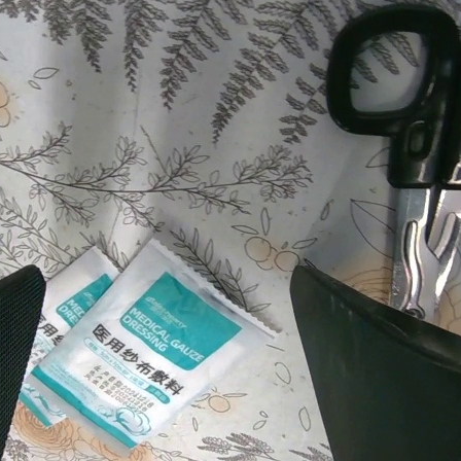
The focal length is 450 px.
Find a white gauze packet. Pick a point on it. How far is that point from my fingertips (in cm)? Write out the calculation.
Where the fingertips would meet: pixel (167, 274), depth ≈ 14.9 cm
White gauze packet: pixel (164, 334), depth ≈ 16.9 cm
Ahead = object depth − fingertip depth = 16.9 − 14.9 = 2.0 cm
Right of the fingertips ≈ -0.1 cm
Down from the fingertips ≈ 2.6 cm
Straight-line distance = √(ahead² + right² + down²) = √(2.0² + (-0.1)² + 2.6²) = 3.3 cm
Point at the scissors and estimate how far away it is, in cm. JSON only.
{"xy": [446, 132], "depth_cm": 11.7}
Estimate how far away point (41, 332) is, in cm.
19.3
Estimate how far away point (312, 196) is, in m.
0.14
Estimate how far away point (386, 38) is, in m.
0.12
